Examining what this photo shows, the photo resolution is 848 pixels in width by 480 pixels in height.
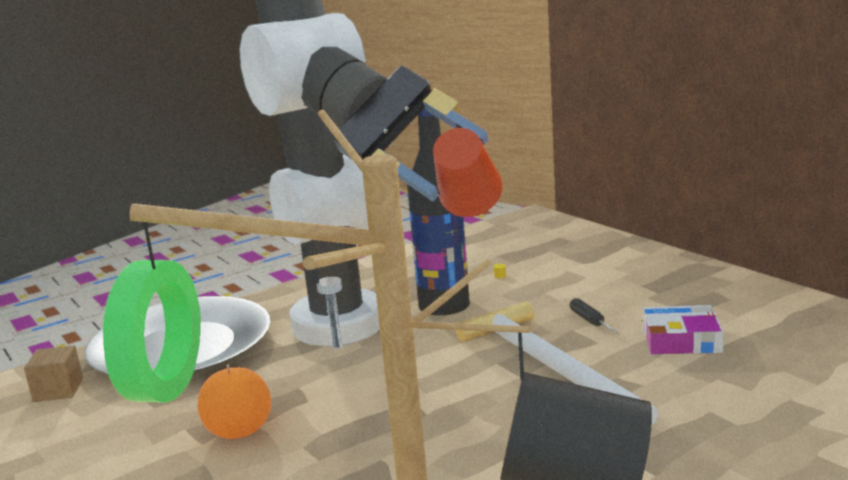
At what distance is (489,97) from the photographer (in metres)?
4.22

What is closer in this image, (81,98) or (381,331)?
(381,331)

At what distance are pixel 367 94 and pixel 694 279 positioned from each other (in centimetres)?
62.5

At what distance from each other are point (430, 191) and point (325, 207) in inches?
11.27

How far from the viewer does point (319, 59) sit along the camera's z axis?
0.98 m

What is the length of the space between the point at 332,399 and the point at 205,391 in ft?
0.53

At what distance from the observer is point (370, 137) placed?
95.0 centimetres

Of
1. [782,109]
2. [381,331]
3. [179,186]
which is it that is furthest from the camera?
[179,186]

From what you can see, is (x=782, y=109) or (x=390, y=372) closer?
(x=390, y=372)

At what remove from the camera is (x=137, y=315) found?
0.66 m

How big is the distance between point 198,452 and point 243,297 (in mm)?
440

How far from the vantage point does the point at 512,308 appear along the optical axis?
48.45 inches

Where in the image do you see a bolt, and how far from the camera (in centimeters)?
(330, 289), 52.5 centimeters

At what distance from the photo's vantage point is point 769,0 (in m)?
1.28

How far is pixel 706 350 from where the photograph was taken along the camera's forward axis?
111.7 centimetres

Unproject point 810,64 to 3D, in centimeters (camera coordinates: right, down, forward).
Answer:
(53.6, -24.3, 125.3)

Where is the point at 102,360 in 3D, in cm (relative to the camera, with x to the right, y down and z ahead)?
(-43.0, 16.1, 121.1)

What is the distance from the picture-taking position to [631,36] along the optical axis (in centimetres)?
150.8
